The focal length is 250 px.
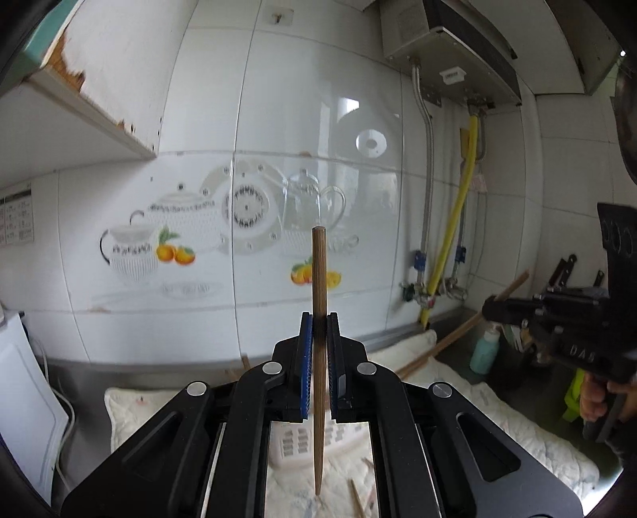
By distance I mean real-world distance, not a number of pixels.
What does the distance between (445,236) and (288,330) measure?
0.400 m

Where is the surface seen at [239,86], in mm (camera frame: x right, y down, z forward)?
(-132, -278, 311)

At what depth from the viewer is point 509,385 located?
431 millimetres

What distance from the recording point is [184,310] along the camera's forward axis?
0.358 meters

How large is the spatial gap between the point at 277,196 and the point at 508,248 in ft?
2.003

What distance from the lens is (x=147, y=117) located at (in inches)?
8.14

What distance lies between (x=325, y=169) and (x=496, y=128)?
0.557 metres

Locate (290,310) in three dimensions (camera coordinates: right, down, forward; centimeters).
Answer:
(-5.5, 9.6, 44.0)

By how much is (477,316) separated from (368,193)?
33.2 cm

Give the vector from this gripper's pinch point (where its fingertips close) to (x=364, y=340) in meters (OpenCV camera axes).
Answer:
(0.096, 0.147, 0.385)

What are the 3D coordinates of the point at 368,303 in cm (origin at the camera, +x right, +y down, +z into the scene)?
(10.2, 9.7, 51.3)

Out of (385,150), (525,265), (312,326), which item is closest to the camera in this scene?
(312,326)

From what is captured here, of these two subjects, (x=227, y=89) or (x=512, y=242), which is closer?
(x=227, y=89)

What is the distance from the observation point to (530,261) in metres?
0.502

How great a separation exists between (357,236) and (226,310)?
0.276 metres

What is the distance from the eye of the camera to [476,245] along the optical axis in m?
0.635

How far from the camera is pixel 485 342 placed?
0.515 meters

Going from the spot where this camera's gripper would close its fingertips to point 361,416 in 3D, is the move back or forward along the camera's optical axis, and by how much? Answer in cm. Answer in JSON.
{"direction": "back", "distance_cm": 6.5}

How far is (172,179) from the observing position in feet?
1.009

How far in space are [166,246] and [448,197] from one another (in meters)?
0.622

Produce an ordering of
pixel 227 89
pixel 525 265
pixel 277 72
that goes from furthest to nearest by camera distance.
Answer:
pixel 525 265 > pixel 277 72 > pixel 227 89

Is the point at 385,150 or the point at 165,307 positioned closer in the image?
the point at 165,307

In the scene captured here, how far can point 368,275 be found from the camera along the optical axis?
495 mm

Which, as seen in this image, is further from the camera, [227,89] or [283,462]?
[227,89]

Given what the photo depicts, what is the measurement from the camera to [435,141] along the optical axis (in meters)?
0.500

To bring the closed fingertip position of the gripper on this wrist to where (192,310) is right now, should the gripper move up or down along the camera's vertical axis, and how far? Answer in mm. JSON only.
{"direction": "down", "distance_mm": 53}

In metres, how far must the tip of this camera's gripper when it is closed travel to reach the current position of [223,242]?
0.285
